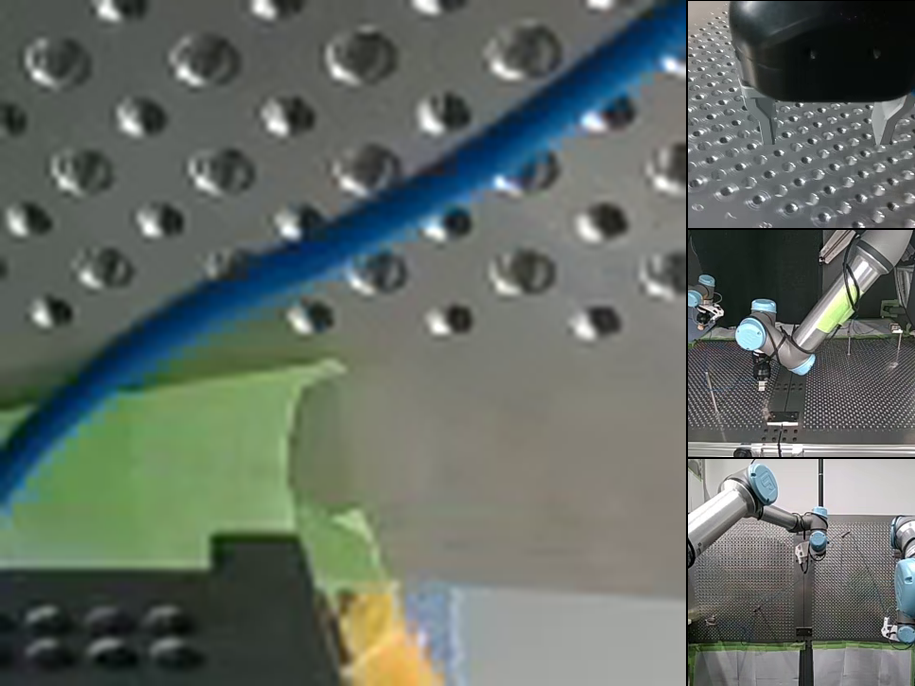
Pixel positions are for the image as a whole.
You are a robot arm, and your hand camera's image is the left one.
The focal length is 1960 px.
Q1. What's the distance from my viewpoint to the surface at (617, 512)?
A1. 337 millimetres

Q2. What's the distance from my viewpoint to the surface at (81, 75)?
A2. 275 millimetres

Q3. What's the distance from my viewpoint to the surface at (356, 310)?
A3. 305 millimetres

